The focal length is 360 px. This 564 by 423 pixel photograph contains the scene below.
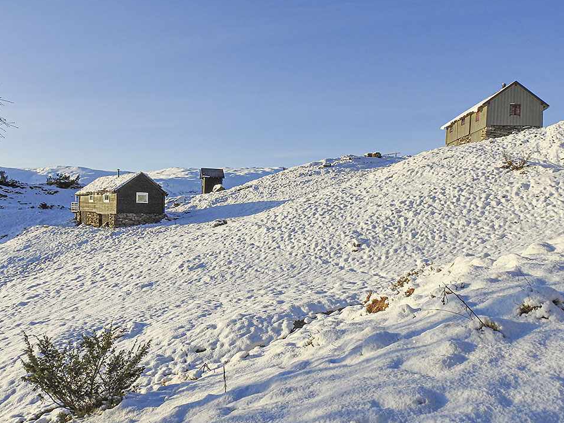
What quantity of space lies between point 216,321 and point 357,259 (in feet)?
24.1

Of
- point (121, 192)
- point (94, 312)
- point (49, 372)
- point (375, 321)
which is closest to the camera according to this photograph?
point (49, 372)

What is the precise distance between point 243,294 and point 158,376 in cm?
541

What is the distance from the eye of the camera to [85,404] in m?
4.99

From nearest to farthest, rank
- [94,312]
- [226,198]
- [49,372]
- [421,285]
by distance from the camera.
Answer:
[49,372] → [421,285] → [94,312] → [226,198]

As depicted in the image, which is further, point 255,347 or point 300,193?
point 300,193

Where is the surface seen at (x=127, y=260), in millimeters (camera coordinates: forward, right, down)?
(19969, -8460, 2689)

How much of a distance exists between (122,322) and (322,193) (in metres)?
17.6

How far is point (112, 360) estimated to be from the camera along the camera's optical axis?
5.41m

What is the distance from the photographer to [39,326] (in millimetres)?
12306

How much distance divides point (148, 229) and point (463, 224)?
2244 cm

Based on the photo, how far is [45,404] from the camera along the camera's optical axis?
257 inches

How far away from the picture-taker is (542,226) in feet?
47.1

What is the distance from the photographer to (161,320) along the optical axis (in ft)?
35.4

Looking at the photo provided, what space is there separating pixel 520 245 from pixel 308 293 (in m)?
8.38

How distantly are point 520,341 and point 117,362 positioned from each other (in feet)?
18.3

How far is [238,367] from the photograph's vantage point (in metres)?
6.42

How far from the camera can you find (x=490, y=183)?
1908 centimetres

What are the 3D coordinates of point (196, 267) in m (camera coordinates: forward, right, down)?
(16.73, -3.95, 2.60)

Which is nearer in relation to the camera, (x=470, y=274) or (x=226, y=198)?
(x=470, y=274)

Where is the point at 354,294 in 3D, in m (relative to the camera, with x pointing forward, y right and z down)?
(10.74, 2.21, 2.52)

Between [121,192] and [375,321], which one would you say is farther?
[121,192]

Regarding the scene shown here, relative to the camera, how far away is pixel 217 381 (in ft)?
19.0
